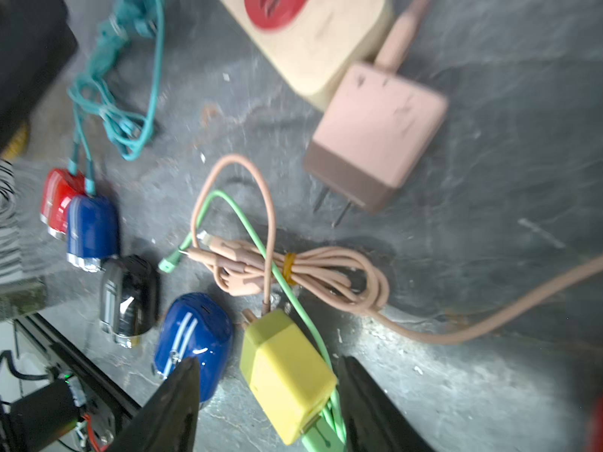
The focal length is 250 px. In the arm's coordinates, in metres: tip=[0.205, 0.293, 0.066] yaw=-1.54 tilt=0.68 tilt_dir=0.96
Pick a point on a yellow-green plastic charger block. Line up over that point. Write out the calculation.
Yellow-green plastic charger block: pixel (290, 377)
Going straight down, the gripper lands at: (326, 313)
Gap right in the picture: about -0.002 m
Gap up in the picture: about -0.015 m
Picture right, in the arm's axes = (cos(yaw), sin(yaw)) = (cos(-1.54), sin(-1.54)) = (0.031, -1.000)
Picture up, in the arm's axes = (-sin(yaw), cos(yaw)) = (1.000, 0.031)
Move = gap right * picture right + gap up * picture up = -0.002 * (0.031, -1.000) + (-0.015) * (1.000, 0.031) = (-0.015, 0.002) m
Goal = tip + move = (0.205, 0.293) + (-0.015, 0.002) = (0.190, 0.295) m
Length of the move = sqrt((-0.015)^2 + 0.002^2) = 0.015 m
Lined up before moving (within 0.02 m)? 0.015 < 0.02, so yes
